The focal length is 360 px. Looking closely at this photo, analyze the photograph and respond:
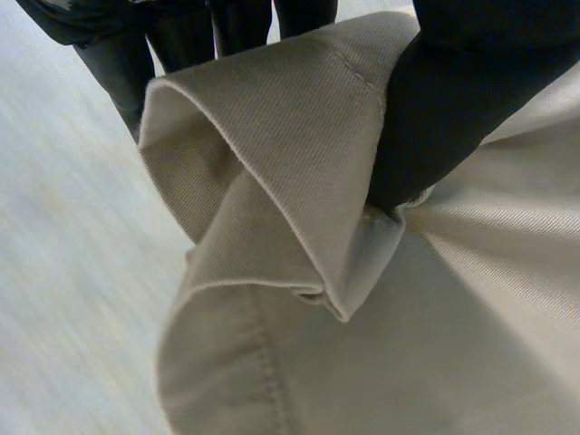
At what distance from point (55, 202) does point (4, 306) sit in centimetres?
14.7

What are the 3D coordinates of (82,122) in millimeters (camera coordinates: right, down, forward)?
(-298, -140, 503)

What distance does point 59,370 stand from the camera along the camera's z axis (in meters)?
0.474

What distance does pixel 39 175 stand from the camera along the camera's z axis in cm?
48.0

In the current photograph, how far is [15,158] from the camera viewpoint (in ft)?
1.546

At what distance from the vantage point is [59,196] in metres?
0.488

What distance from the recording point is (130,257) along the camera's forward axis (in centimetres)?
51.6

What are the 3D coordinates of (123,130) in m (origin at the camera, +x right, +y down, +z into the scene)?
(-0.247, -0.133, 0.523)

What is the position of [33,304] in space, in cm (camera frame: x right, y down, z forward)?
(-34.1, 11.2, 46.8)

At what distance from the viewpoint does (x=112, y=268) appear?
0.507 m

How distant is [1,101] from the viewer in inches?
18.48

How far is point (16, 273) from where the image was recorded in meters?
0.463

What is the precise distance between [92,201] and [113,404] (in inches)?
11.34

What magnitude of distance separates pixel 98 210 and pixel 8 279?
0.138 meters

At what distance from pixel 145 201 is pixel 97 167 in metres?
0.081

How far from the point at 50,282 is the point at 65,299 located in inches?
1.20

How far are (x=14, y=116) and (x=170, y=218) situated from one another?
0.799 ft

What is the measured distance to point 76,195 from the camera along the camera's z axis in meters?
0.495
